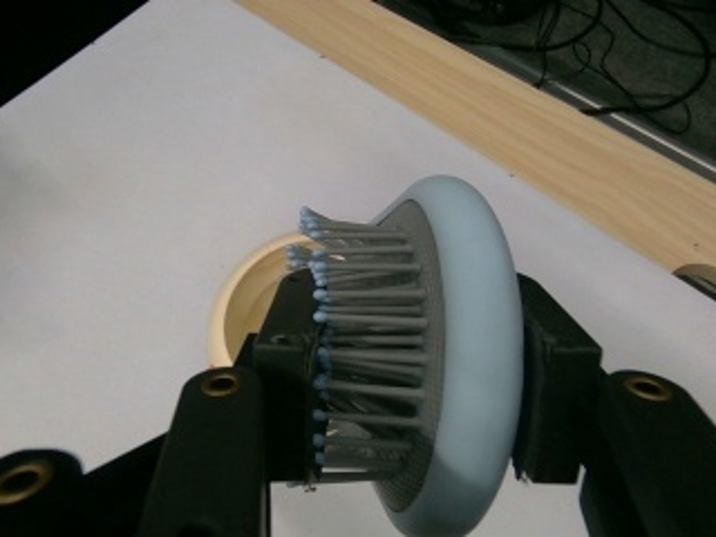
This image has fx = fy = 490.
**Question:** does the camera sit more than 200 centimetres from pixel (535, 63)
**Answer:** No

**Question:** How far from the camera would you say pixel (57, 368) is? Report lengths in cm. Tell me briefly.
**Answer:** Estimated at 33.1 centimetres.

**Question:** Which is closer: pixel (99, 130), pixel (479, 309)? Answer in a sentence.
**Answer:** Pixel (479, 309) is in front.

